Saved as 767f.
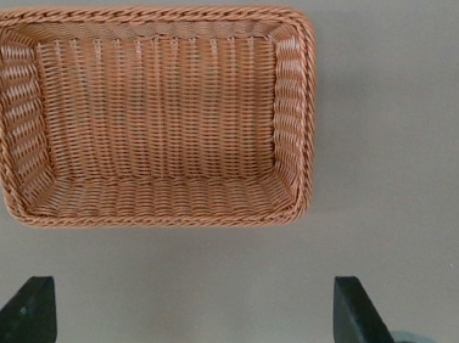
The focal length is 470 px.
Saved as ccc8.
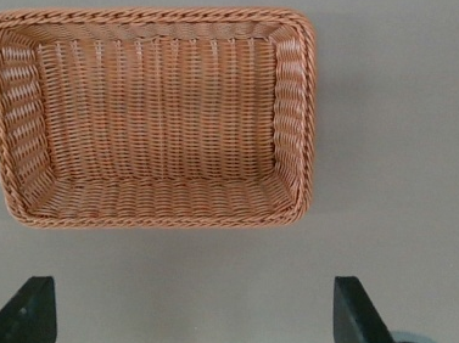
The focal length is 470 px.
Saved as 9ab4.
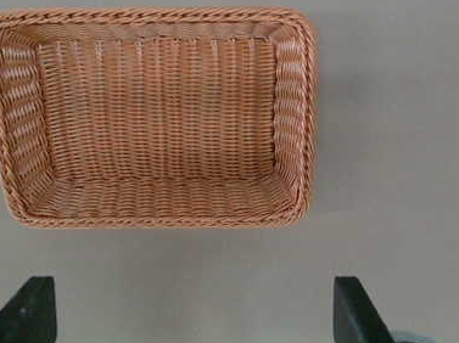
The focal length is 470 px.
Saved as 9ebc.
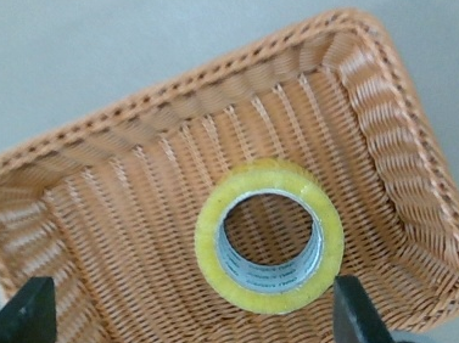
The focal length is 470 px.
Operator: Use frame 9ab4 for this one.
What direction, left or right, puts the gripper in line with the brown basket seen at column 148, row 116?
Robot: Easy: left.
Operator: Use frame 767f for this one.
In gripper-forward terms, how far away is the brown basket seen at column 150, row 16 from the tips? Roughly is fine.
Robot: Looks like 0.32 m.
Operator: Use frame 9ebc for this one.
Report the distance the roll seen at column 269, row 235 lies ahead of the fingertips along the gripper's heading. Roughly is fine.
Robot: Roughly 0.24 m ahead of the tips.
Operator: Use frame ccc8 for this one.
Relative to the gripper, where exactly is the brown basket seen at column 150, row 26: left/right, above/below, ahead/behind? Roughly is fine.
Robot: The brown basket seen at column 150, row 26 is 0.07 m left, 0.12 m up and 0.34 m forward.
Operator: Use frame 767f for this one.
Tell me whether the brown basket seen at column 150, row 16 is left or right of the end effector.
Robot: Left, judging by the image.
